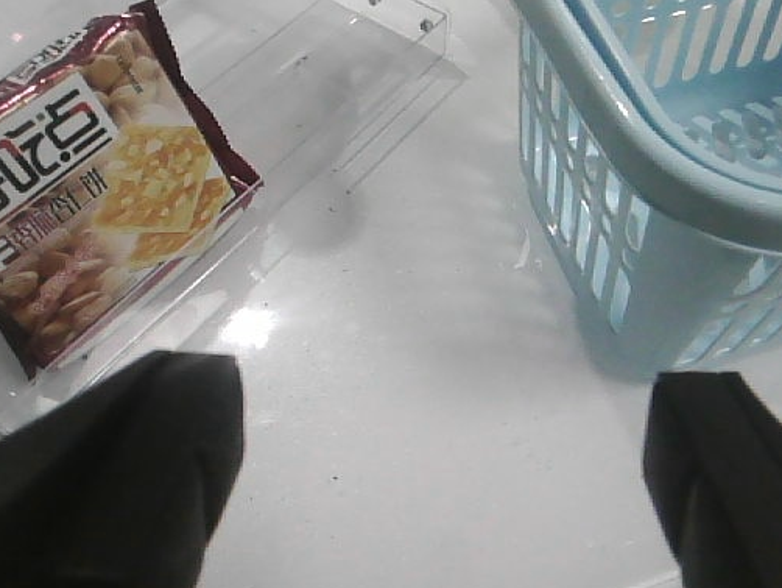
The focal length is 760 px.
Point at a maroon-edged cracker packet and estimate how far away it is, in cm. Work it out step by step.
Location: (100, 175)
Opposite edges: (5, 78), (153, 284)
Apparent size = sqrt((153 - 5)^2 + (284 - 78)^2) = 254 px
Real size: about 11.6 cm
Depth = focal length * real size / apparent size = 760 * 11.6 / 254 = 34.7 cm
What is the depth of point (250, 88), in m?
0.50
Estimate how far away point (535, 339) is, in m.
0.40
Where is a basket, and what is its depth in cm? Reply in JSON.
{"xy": [737, 63], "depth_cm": 48.8}
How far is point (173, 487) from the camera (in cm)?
8.2
